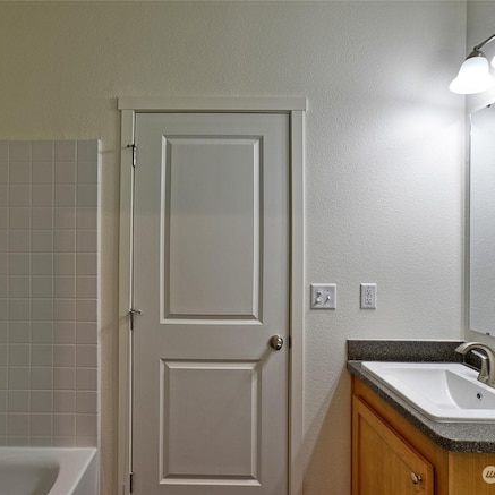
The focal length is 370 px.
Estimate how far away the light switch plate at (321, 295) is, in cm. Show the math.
Endpoints: (310, 296), (336, 296)
True size: about 12.0 cm
Size in pixels = 336 - 310 = 26 px
Distance = focal length * true size / size in pixels = 370 * 12.0 / 26 = 170.8 cm
